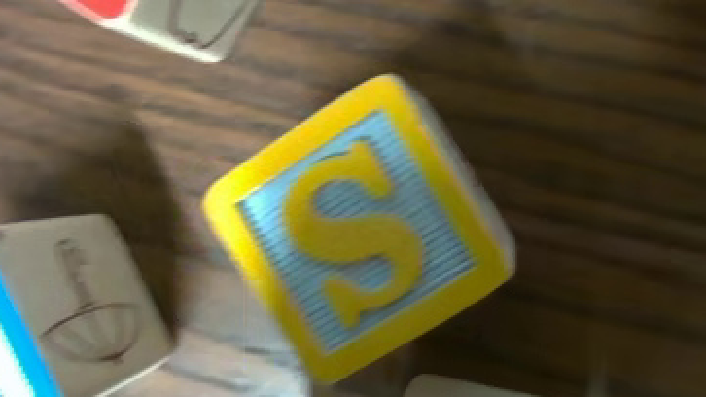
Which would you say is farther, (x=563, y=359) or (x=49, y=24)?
(x=49, y=24)

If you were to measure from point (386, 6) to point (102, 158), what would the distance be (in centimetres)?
5.9

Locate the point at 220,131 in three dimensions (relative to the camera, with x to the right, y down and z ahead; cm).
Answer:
(-2.3, -1.2, 11.5)

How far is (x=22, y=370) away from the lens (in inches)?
3.60

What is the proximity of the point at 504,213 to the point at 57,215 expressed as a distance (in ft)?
0.273

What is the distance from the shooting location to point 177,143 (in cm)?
11.7

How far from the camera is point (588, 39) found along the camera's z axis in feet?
0.325

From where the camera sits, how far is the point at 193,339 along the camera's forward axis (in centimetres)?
11.8

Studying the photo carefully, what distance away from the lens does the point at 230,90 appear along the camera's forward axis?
11.4 centimetres

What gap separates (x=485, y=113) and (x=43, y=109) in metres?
0.081

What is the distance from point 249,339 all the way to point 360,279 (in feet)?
0.145

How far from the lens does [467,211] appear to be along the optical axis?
75 millimetres

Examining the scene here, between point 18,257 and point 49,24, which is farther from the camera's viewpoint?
point 49,24

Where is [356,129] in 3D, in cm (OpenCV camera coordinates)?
(0.1, -0.8, 7.9)

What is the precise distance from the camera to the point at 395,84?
0.254 ft

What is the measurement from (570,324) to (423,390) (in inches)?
1.06

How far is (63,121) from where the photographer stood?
123mm

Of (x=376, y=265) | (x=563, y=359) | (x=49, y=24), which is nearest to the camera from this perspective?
(x=376, y=265)

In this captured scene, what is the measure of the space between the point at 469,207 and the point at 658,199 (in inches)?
1.61

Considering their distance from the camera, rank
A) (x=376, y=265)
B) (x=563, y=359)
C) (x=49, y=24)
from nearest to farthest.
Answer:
(x=376, y=265) < (x=563, y=359) < (x=49, y=24)

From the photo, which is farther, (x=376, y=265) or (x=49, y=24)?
(x=49, y=24)

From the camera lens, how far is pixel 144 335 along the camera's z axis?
4.45 inches

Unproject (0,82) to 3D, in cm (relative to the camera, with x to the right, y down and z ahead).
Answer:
(-6.5, -2.1, 12.6)
